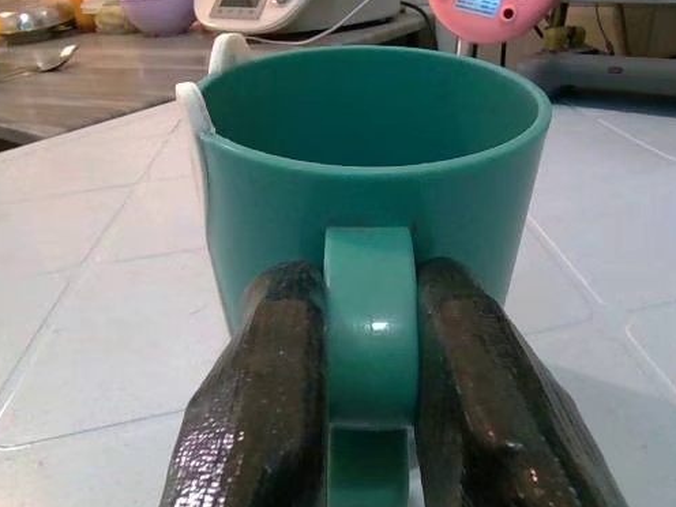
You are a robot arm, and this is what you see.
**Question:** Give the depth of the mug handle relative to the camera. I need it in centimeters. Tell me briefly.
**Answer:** Close to 7.7 centimetres.

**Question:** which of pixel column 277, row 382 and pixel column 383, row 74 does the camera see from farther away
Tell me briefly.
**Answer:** Pixel column 383, row 74, by depth.

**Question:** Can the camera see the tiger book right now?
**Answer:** no

